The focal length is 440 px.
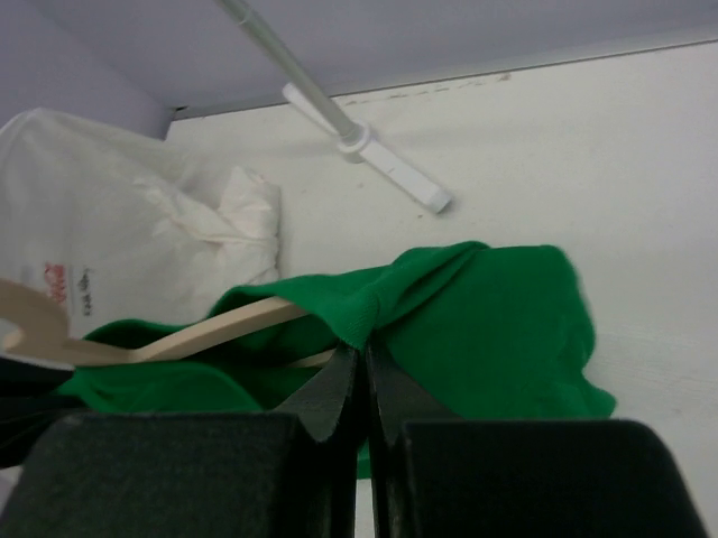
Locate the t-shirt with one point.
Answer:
(482, 325)

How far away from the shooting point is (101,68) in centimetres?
80.4

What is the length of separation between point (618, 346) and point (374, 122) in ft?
1.447

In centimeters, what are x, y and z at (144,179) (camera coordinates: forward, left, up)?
(63.0, 32.2, 13.8)

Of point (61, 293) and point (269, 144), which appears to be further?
point (269, 144)

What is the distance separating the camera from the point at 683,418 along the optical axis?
0.394 m

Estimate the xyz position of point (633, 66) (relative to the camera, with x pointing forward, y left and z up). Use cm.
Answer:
(50.9, -31.0, 24.5)

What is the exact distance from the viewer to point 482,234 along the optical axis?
0.529 m

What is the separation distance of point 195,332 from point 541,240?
423 mm

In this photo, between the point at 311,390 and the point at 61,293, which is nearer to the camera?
the point at 311,390

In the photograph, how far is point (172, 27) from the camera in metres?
0.682

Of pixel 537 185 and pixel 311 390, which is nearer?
pixel 311 390

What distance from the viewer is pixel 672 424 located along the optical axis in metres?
0.396

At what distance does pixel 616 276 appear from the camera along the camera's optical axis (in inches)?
17.81

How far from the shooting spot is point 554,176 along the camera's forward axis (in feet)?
1.679

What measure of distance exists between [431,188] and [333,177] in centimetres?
16.9

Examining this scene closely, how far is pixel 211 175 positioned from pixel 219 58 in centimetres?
19.3

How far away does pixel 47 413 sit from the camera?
22.9cm
